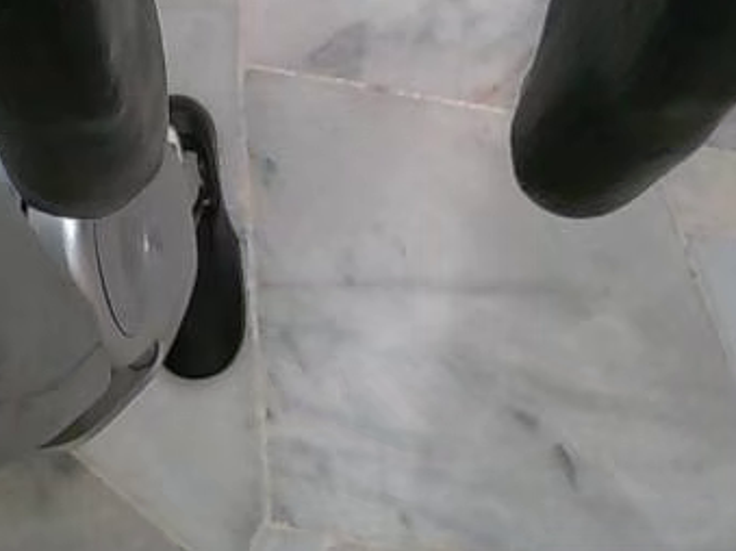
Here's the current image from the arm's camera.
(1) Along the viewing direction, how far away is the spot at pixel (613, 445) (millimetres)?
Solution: 631 mm.
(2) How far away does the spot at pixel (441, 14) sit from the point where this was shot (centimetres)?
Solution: 61.9 cm.
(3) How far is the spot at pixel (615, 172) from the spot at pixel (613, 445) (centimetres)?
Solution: 57.0 cm.
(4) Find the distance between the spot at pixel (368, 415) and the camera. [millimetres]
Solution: 607 mm.
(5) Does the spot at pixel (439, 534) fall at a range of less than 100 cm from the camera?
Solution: Yep.
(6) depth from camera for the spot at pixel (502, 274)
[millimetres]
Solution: 623 mm.
